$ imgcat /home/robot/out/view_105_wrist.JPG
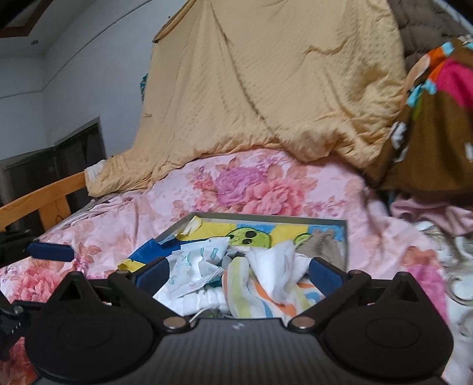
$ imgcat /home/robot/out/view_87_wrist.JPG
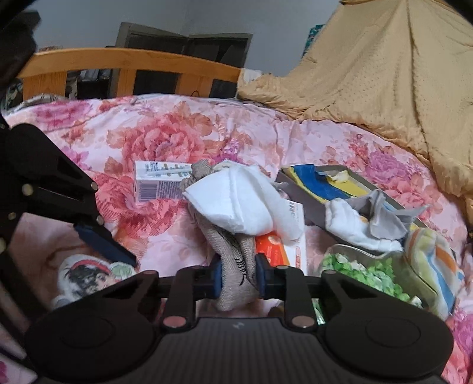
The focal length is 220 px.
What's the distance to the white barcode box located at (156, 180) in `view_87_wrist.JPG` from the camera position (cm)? around 24.7 cm
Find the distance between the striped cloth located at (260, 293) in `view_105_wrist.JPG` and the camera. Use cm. around 19.3 cm
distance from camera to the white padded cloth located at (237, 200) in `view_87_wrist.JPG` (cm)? around 15.0 cm
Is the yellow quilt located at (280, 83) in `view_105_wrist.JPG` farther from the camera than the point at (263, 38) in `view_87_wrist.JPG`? nope
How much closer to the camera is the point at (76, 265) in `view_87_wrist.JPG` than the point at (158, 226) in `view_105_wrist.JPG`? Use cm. 39.9 cm
